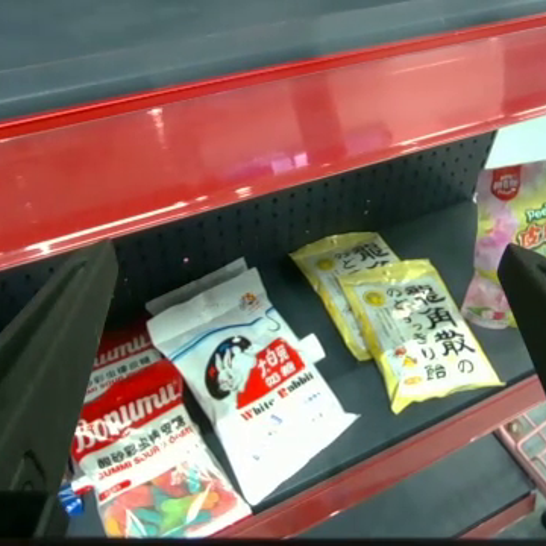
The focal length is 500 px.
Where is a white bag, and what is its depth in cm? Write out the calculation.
Pixel: (238, 355)
Opposite edges: (205, 292), (305, 462)
Apparent size = √((305 − 205)² + (462 − 292)²) = 197 px
Physical size ≈ 21.4 cm
Depth = focal length × physical size ÷ apparent size = 500 × 21.4 ÷ 197 = 54.3 cm
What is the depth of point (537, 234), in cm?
54.2
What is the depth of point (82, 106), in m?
0.148
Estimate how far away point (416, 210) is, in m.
0.739
